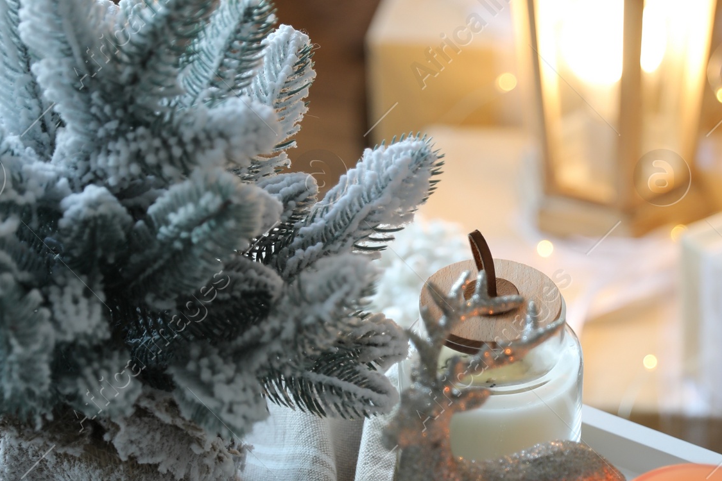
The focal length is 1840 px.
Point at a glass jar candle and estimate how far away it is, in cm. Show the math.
Pixel: (521, 381)
Endpoints: (481, 237), (524, 449)
Apparent size = √((524 − 481)² + (449 − 237)²) = 216 px
Real size ≈ 9.1 cm
Depth = focal length × real size / apparent size = 1840 × 9.1 / 216 = 77.5 cm
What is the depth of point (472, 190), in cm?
148.0
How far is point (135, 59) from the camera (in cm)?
66.8
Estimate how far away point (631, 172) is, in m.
1.339
